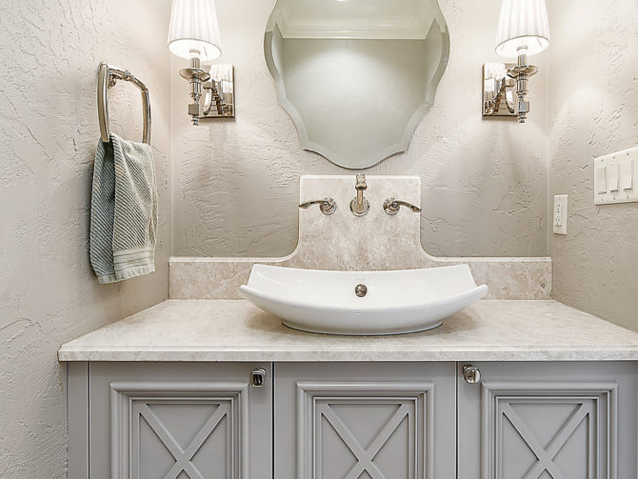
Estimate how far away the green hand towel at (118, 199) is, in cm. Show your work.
Edge pixels: (117, 135), (111, 283)
Actual size ~ 33.8 cm
Apparent size = sqrt((117 - 111)**2 + (283 - 135)**2) = 148 px
Focal length ~ 460 px
Depth = focal length * actual size / apparent size = 460 * 33.8 / 148 = 105.1 cm
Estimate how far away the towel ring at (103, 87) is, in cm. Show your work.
Edge pixels: (106, 63), (106, 142)
Actual size ~ 17.6 cm
Apparent size = 142 - 63 = 79 px
Depth = focal length * actual size / apparent size = 460 * 17.6 / 79 = 102.5 cm
